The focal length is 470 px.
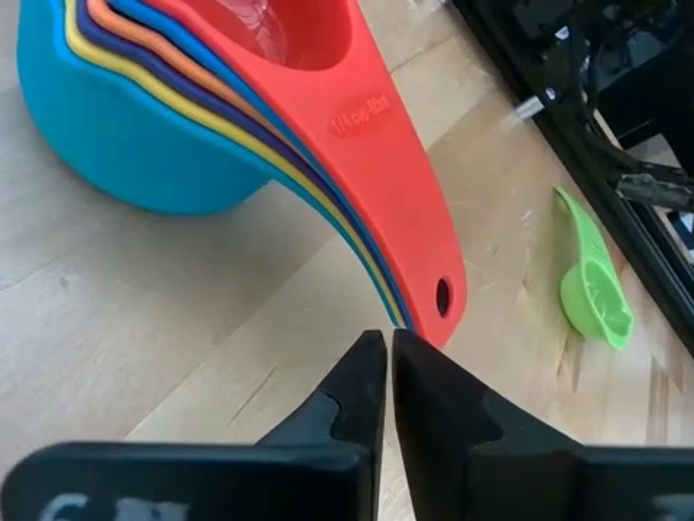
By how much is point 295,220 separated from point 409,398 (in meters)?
0.109

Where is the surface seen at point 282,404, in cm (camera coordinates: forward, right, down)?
(14.9, -2.1, 4.6)

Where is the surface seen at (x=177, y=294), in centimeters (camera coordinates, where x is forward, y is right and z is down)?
(14.0, -5.1, 1.0)

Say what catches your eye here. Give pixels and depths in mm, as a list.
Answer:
- red cup (352,100): 111 mm

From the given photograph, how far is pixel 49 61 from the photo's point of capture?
0.106 meters

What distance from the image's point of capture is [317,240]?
18.3cm

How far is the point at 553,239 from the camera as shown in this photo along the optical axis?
318 mm

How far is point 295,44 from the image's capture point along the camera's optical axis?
129 millimetres

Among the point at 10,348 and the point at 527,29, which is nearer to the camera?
the point at 10,348

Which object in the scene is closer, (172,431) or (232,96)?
(232,96)

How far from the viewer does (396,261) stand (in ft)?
0.364

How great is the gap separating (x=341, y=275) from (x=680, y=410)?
0.324 m

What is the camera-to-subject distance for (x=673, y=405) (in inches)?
13.61

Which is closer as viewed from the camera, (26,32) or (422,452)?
(422,452)

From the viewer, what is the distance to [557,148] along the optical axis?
0.376 metres

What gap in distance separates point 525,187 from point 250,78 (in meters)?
0.269

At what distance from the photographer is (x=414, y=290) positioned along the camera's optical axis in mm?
114

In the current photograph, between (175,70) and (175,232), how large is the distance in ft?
0.210
